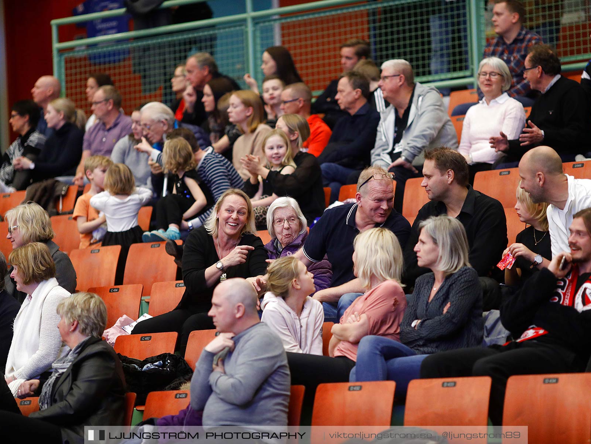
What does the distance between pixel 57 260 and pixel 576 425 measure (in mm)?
4692

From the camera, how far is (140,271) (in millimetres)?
10679

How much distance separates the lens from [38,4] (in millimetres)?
20318

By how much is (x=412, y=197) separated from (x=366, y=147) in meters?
1.74

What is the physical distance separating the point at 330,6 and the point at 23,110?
3.10m

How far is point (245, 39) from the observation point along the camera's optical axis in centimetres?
1576

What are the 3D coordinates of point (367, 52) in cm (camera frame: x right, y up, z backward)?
(64, 149, -1426)

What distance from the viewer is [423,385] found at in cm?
605

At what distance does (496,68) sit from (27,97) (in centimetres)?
1042

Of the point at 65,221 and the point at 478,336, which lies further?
the point at 65,221

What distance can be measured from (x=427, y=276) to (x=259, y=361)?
4.18ft

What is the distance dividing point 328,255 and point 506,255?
1.54m

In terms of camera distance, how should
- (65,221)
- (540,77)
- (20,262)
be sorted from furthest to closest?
1. (65,221)
2. (540,77)
3. (20,262)

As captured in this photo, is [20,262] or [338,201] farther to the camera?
[338,201]

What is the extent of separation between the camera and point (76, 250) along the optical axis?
11.3m

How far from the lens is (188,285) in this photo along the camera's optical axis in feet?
28.5

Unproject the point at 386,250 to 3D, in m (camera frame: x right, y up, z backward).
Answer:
(0.41, -0.13, -7.27)

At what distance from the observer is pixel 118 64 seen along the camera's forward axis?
55.5 feet

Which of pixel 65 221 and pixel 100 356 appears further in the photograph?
pixel 65 221

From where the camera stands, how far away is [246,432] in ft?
19.8

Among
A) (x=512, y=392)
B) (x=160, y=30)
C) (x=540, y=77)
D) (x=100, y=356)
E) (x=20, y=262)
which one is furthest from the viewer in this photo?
(x=160, y=30)

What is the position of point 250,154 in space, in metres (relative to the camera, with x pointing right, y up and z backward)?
(-0.35, 0.53, -12.65)

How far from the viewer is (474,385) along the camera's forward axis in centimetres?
582
